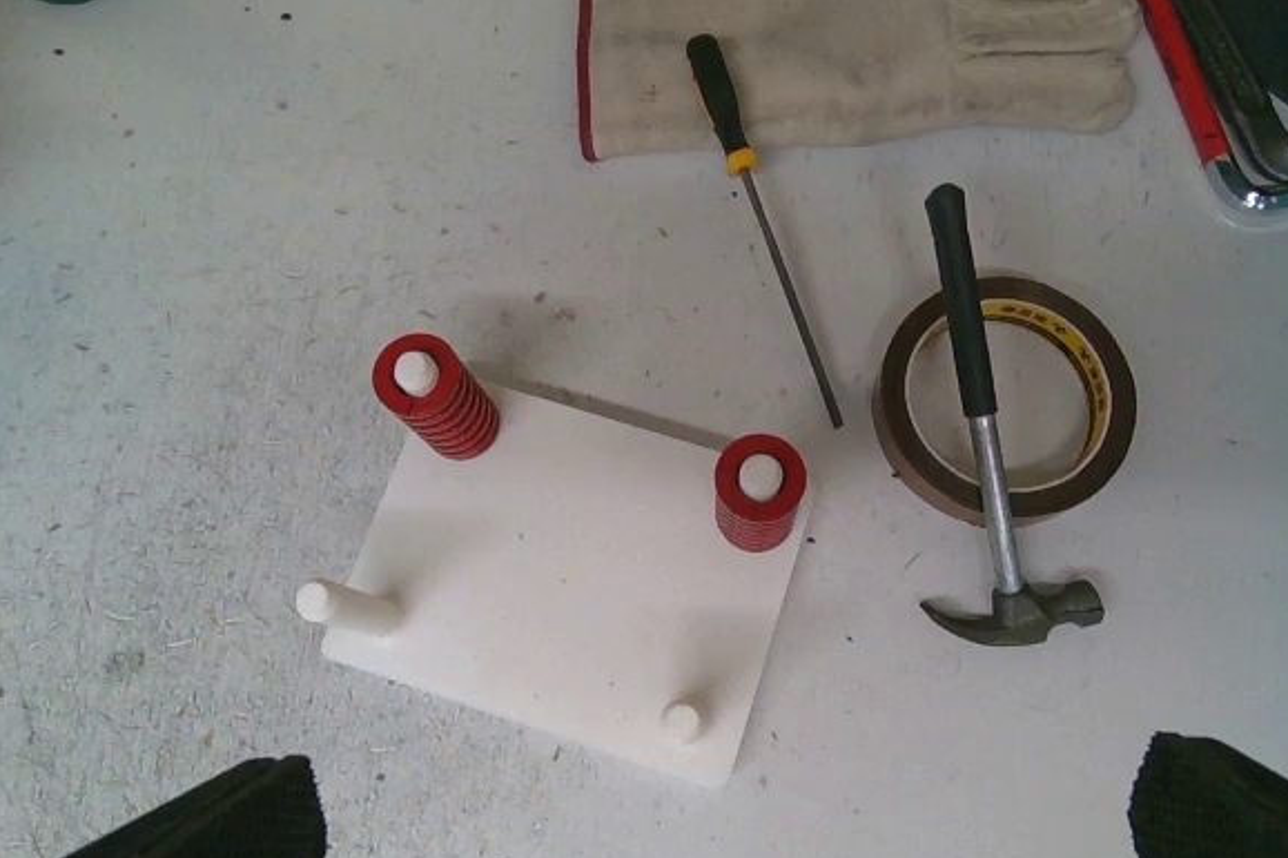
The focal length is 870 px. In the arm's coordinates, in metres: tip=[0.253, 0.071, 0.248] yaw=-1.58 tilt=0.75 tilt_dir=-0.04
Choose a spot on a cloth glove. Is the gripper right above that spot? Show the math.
Cloth glove: pixel (845, 50)
Where the gripper would land: (706, 757)
Offset right in the image: about 0.061 m
Offset up in the image: about 0.293 m
Image right, in the arm's axes = (cos(yaw), sin(yaw)) = (cos(-1.58), sin(-1.58)) = (-0.009, -1.000)
Image up, in the arm's axes = (-sin(yaw), cos(yaw)) = (1.000, -0.009)
Move = offset right * image right + offset up * image up = 0.061 * (-0.009, -1.000) + 0.293 * (1.000, -0.009) = (0.292, -0.064) m
New position = tip + move = (0.253, 0.071) + (0.292, -0.064) = (0.545, 0.007) m
Length of the move = sqrt(0.292^2 + (-0.064)^2) = 0.299 m
Lined up (within 0.02 m)? 0.299 >= 0.02, so no
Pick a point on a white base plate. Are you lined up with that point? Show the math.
White base plate: pixel (571, 589)
Where the gripper would land: (706, 757)
Offset right in the image: about -0.051 m
Offset up in the image: about 0.061 m
Image right, in the arm's axes = (cos(yaw), sin(yaw)) = (cos(-1.58), sin(-1.58)) = (-0.009, -1.000)
Image up, in the arm's axes = (-sin(yaw), cos(yaw)) = (1.000, -0.009)
Move = offset right * image right + offset up * image up = -0.051 * (-0.009, -1.000) + 0.061 * (1.000, -0.009) = (0.061, 0.050) m
New position = tip + move = (0.253, 0.071) + (0.061, 0.050) = (0.314, 0.121) m
Length of the move = sqrt(0.061^2 + 0.050^2) = 0.079 m
Lined up (within 0.02 m)? 0.079 >= 0.02, so no
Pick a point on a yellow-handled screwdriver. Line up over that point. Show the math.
Yellow-handled screwdriver: pixel (705, 59)
Where the gripper would land: (706, 757)
Offset right in the image: about 0.000 m
Offset up in the image: about 0.280 m
Image right, in the arm's axes = (cos(yaw), sin(yaw)) = (cos(-1.58), sin(-1.58)) = (-0.009, -1.000)
Image up, in the arm's axes = (-sin(yaw), cos(yaw)) = (1.000, -0.009)
Move = offset right * image right + offset up * image up = 0.000 * (-0.009, -1.000) + 0.280 * (1.000, -0.009) = (0.280, -0.003) m
New position = tip + move = (0.253, 0.071) + (0.280, -0.003) = (0.533, 0.068) m
Length of the move = sqrt(0.280^2 + (-0.003)^2) = 0.280 m
Lined up to begin with (within 0.02 m)? 0.280 >= 0.02, so no
